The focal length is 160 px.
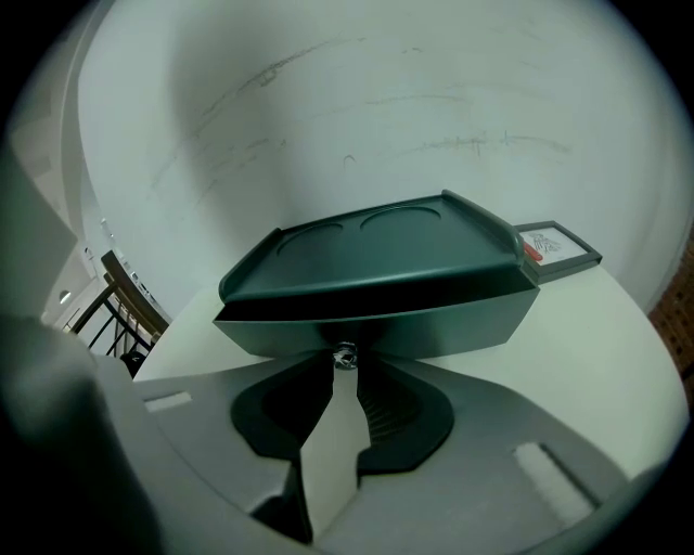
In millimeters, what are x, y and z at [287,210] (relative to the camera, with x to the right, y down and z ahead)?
(-87, -92, 220)

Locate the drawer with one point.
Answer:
(378,327)

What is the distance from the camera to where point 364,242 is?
0.151m

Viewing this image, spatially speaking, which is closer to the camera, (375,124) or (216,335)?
(375,124)

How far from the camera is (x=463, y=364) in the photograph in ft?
0.389

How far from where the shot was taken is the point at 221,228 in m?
0.247

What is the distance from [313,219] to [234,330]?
0.559 feet

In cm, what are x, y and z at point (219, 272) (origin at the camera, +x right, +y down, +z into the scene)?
(-28.9, -0.4, 31.3)

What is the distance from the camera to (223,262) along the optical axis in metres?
0.295

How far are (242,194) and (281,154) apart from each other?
8.9 cm

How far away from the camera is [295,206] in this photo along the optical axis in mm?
215

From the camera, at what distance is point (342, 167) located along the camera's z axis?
0.588 ft

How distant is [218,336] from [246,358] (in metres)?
0.089

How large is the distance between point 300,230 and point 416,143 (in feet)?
0.614

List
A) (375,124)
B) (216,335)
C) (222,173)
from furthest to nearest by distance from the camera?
(216,335), (222,173), (375,124)

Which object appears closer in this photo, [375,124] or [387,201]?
[375,124]

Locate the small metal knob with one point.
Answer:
(344, 353)

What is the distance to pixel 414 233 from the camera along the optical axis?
0.138 metres

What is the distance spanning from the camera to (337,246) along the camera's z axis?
0.152 m
